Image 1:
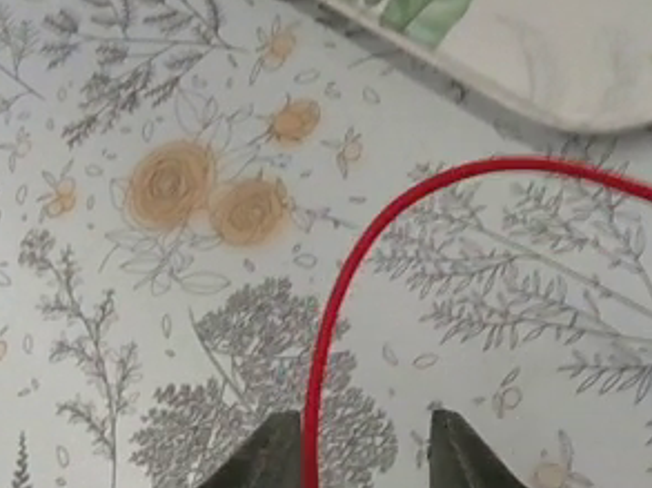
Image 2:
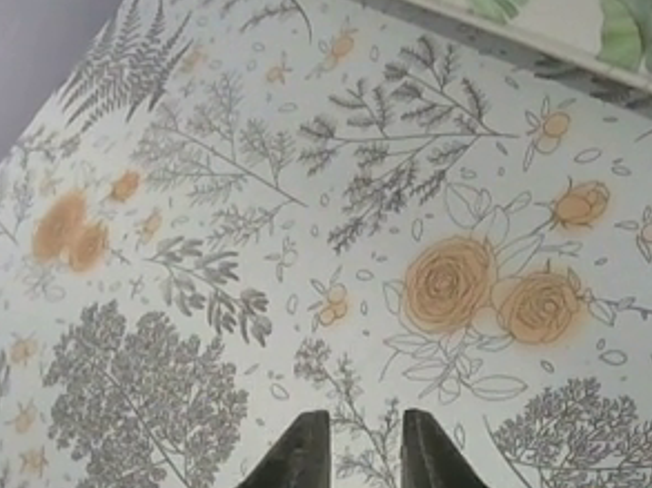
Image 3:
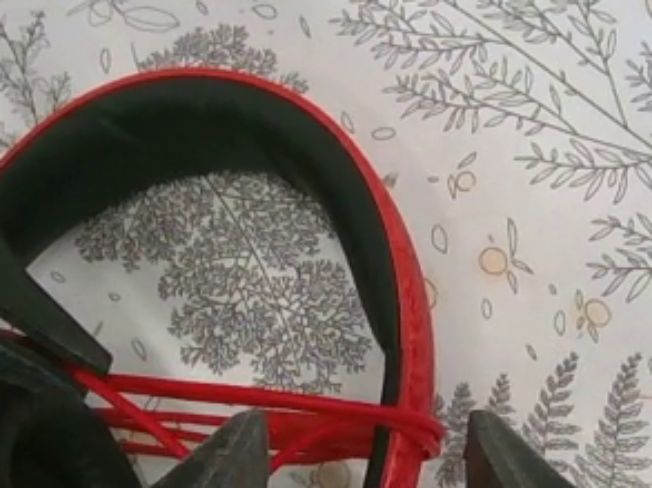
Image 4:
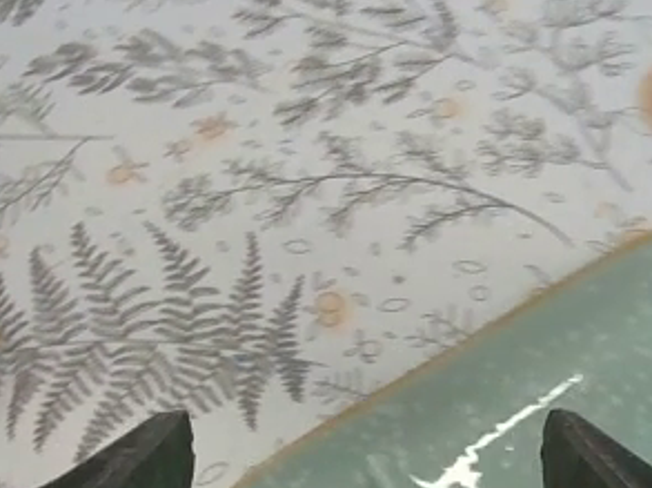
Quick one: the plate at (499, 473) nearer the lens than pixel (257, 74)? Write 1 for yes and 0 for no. 1
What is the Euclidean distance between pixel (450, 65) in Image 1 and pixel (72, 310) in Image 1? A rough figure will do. Approx. 17 centimetres.
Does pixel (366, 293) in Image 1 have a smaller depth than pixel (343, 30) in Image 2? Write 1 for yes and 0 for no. 1
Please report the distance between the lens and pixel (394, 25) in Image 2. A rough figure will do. Approx. 41 centimetres.
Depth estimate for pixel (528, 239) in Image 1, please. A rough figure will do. Approx. 28 centimetres.
